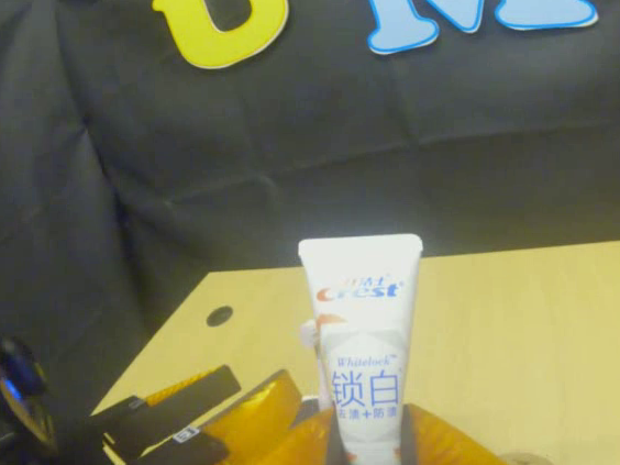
Question: Depth reading at the toothpaste tube seen at (363,369)? Reply in plain English.
Answer: It's 10.5 centimeters away.

Question: Is pixel (347,277) in front of pixel (172,157), as seen from the camera? Write 1 for yes and 0 for no.
Answer: 1

Question: Please tell me the depth of pixel (368,274) as seen from the camera. Reply in plain English.
Answer: I'd say 10.3 centimeters.

Question: Depth estimate for pixel (520,367), please. Reply in plain English.
Answer: 29.5 centimeters, roughly.

Question: When you look at this photo, can you tell me which of the two, pixel (543,360) or pixel (345,217), is positioned farther away from the camera that took it? Reply in plain English.
Answer: Pixel (345,217), by depth.

Question: Is pixel (207,29) more distant from the camera than 82 centimeters? Write 1 for yes and 0 for no.
Answer: 0

Question: Q: distance between pixel (347,277) and the toothpaste tube seen at (363,369)? Reply in plain English.
Answer: The distance is about 3.5 centimeters.

